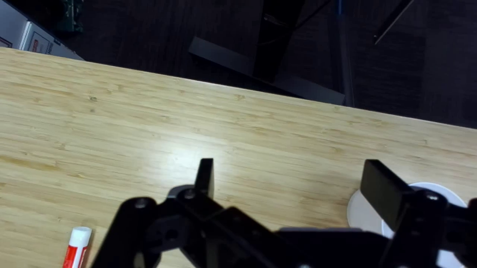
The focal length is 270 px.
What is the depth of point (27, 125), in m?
0.32
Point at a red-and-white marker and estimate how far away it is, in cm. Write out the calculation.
Pixel: (76, 245)
Edge pixels: (68, 245), (86, 250)
Apparent span = √((86 − 68)² + (250 − 245)²) = 19 px
True span ≈ 1.9 cm
Distance from the camera = focal length × true span / apparent span = 270 × 1.9 / 19 = 27.0 cm
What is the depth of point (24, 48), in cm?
81.2
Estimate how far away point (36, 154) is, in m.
0.32
